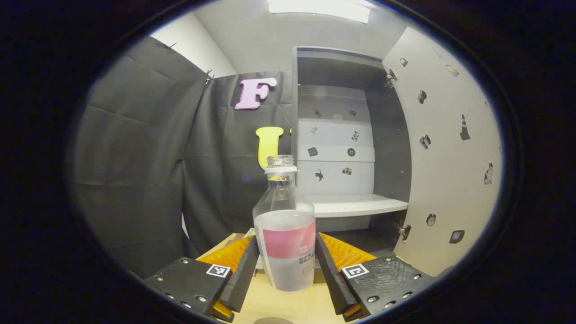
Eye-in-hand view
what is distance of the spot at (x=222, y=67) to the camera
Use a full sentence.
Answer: Relative to the camera, the spot at (x=222, y=67) sits at a depth of 167.8 centimetres.
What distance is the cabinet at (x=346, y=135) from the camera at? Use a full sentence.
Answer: The cabinet at (x=346, y=135) has a depth from the camera of 65.0 centimetres.
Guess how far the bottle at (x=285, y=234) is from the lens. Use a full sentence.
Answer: The picture puts the bottle at (x=285, y=234) at a depth of 10.4 centimetres.
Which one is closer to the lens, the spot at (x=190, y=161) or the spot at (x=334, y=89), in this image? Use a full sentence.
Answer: Between the spot at (x=334, y=89) and the spot at (x=190, y=161), the nearer to the camera turns out to be the spot at (x=334, y=89).
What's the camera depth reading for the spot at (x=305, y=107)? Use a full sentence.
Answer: The picture puts the spot at (x=305, y=107) at a depth of 68.8 centimetres.
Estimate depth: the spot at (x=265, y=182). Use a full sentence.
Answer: The scene depth at the spot at (x=265, y=182) is 81.5 centimetres.
